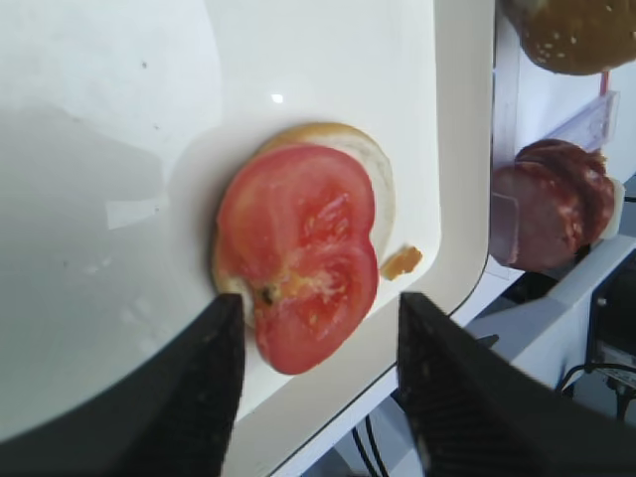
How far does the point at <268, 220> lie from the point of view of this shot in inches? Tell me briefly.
I'd estimate 6.0 inches.
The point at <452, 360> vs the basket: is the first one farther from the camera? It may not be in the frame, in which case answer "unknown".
unknown
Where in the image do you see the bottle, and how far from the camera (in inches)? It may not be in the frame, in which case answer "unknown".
unknown
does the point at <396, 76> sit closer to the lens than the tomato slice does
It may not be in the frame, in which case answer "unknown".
No
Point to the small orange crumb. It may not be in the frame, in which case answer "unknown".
<401, 261>
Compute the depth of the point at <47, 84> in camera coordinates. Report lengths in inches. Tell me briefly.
Roughly 4.9 inches.
